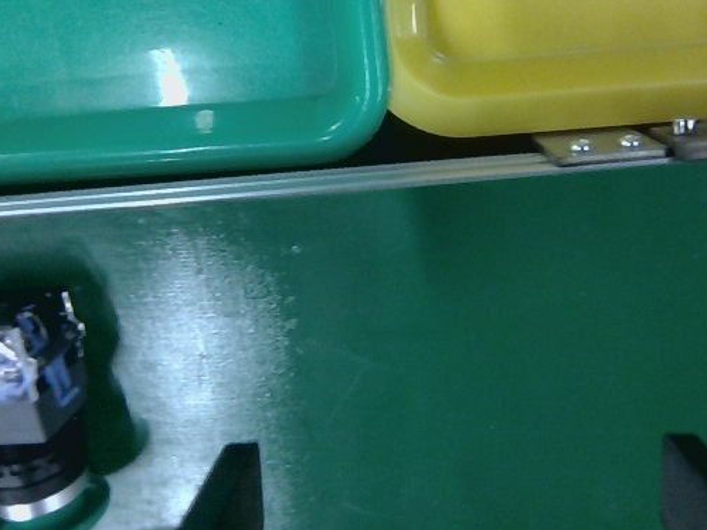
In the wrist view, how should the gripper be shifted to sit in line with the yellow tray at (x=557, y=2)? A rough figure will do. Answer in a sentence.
The gripper is lined up with the yellow tray at (x=557, y=2) once it moves 43 millimetres to the right and 126 millimetres up.
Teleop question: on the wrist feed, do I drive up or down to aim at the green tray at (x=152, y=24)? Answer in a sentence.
To point right at the green tray at (x=152, y=24), the image-frame shift for the gripper is up.
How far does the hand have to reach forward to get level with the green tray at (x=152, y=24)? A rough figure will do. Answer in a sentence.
The green tray at (x=152, y=24) lies ahead of the gripper tips, along the gripper axis, by 98 millimetres.
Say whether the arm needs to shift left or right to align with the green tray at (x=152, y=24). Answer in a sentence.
The side of the gripper that the green tray at (x=152, y=24) is on is the left.
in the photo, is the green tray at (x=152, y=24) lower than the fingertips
No.
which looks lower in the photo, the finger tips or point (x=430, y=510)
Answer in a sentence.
Point (x=430, y=510) is lower in the photo.
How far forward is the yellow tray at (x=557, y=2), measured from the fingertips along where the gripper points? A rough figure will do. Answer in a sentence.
Along the gripper's pointing direction, the yellow tray at (x=557, y=2) lies ahead of the fingertips by 96 millimetres.
